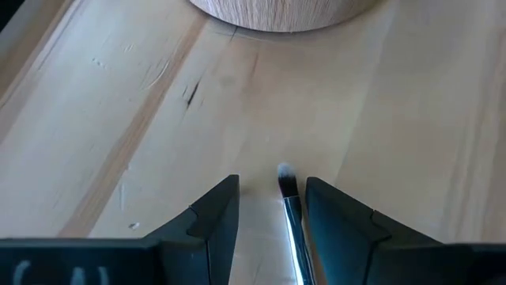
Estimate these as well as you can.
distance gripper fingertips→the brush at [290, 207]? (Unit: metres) roughly 0.009 metres
